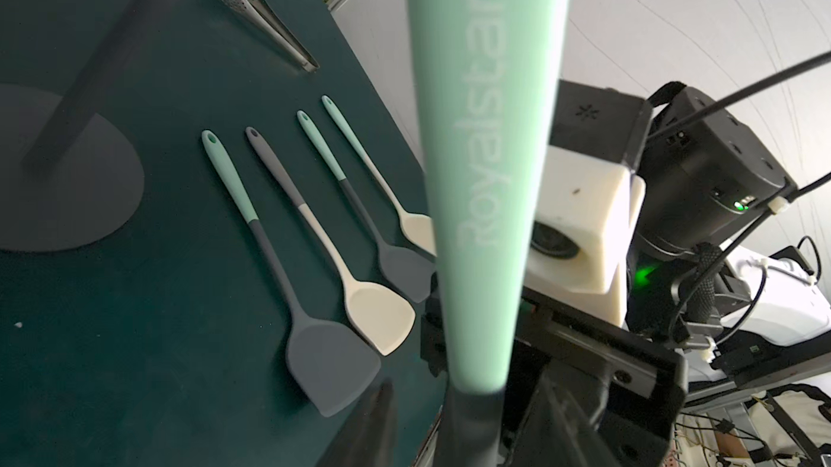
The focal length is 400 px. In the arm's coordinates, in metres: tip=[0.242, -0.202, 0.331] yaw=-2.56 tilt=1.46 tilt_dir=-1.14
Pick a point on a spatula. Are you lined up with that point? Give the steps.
Spatula: pixel (334, 363)
Spot straight below the gripper: (468, 410)
Error right in the image ≈ 0.140 m, ignoring height (the point only appears left of the landing spot because of the viewpoint)
Error up in the image ≈ 0.180 m
Image right, in the arm's axes = (cos(yaw), sin(yaw)) = (cos(-2.56), sin(-2.56)) = (-0.836, -0.549)
Image up, in the arm's axes = (-sin(yaw), cos(yaw)) = (0.549, -0.836)
Move = error right * image right + error up * image up = 0.140 * (-0.836, -0.549) + 0.180 * (0.549, -0.836) = (-0.018, -0.227) m
Goal = tip + move = (0.242, -0.202) + (-0.018, -0.227) = (0.224, -0.429) m
Distance to move = sqrt((-0.018)^2 + (-0.227)^2) = 0.228 m
Lined up (within 0.02 m)? 0.228 >= 0.02, so no
